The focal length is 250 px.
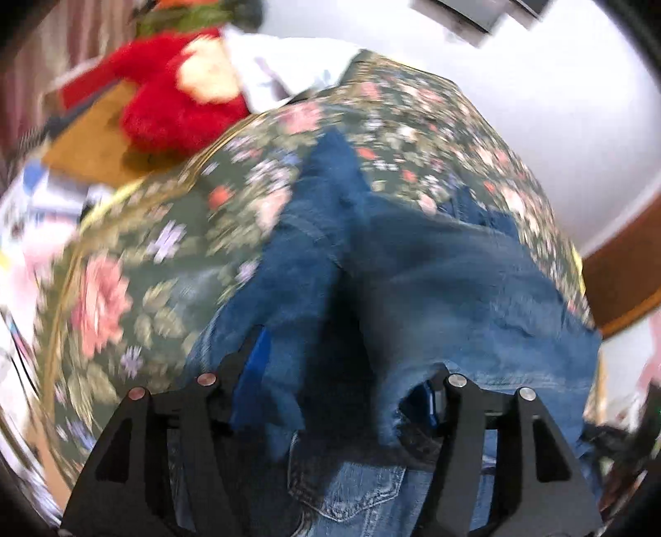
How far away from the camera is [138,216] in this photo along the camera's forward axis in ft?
0.419

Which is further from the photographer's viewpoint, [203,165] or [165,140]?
[165,140]

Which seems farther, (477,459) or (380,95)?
(380,95)

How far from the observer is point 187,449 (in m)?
0.043

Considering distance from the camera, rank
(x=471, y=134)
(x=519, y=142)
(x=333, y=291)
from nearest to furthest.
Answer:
(x=333, y=291) < (x=471, y=134) < (x=519, y=142)

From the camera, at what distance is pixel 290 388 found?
116 millimetres

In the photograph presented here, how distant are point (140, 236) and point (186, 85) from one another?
9.25 inches

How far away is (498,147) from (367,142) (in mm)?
534

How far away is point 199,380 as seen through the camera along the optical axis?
72mm

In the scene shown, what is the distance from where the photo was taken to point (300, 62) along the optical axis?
13.98 inches

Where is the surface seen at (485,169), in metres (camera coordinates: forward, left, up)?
(0.412, -0.309, 0.194)

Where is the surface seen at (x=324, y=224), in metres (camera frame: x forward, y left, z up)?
(0.149, 0.004, 0.024)

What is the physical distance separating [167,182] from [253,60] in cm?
28.0

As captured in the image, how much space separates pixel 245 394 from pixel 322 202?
0.116 metres

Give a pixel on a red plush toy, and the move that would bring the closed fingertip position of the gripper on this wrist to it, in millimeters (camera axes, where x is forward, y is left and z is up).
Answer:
[177,103], offset (81, 179, 226)

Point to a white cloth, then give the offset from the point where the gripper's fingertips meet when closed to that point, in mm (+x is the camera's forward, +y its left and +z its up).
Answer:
[281,70], offset (190, 81, 357)

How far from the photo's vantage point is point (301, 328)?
129 millimetres

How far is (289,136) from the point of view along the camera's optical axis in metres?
0.233

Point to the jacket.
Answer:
(433,297)

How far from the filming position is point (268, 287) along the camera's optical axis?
0.127m
